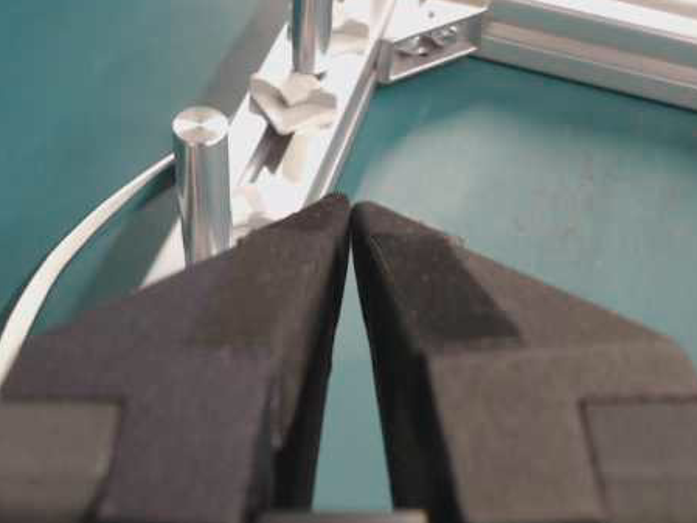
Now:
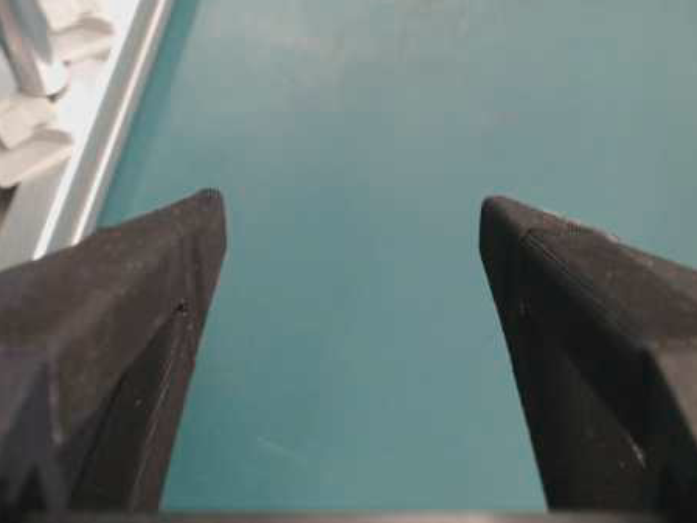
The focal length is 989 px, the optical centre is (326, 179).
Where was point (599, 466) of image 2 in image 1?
on the gripper
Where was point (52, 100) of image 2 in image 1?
hidden
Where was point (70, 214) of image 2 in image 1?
hidden
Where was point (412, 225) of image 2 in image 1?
hidden
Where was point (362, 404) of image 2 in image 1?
out of view
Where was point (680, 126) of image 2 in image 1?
out of view
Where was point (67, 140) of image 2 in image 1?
hidden
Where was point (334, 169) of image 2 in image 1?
hidden
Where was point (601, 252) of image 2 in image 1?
on the gripper
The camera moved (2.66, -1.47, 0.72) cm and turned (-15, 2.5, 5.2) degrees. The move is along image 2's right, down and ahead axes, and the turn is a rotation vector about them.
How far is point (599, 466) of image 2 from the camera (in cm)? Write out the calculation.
Same point in image 1: it moves with the camera, so can't triangulate
Depth by eye ≈ 12.0 cm
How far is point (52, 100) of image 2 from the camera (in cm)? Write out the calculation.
Same point in image 1: hidden, so can't triangulate
Depth by eye ≈ 22.8 cm
